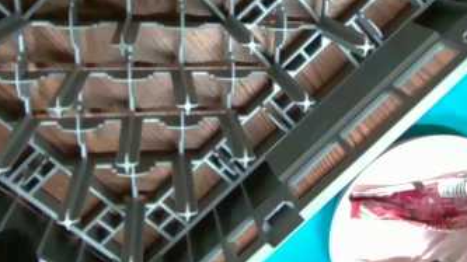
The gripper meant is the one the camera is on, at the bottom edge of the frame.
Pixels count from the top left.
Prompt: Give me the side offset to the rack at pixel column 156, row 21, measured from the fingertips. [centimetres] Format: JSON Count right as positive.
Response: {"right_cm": -7.2}

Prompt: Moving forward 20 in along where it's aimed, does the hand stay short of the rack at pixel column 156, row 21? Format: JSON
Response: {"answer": false}

